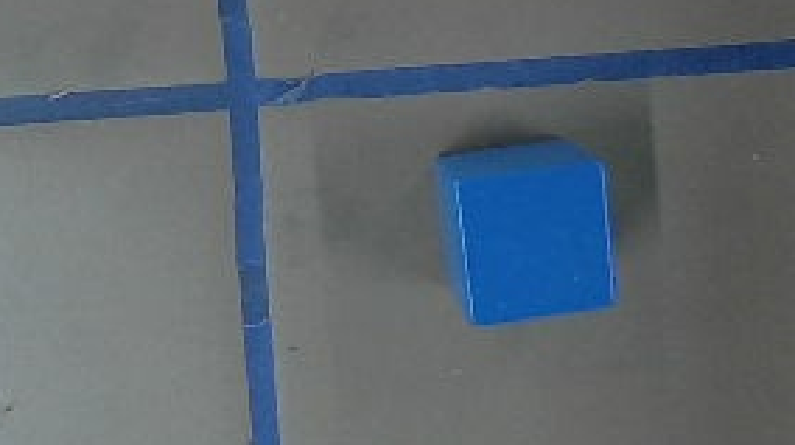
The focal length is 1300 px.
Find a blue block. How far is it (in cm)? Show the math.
Pixel: (527, 222)
Opposite edges: (517, 148), (541, 317)
Apparent size = √((541 - 517)² + (317 - 148)²) = 171 px
Real size ≈ 5.7 cm
Distance from the camera = focal length × real size / apparent size = 1300 × 5.7 / 171 = 43.3 cm
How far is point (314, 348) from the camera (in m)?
0.472
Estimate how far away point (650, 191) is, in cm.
46.3
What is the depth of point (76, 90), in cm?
45.4
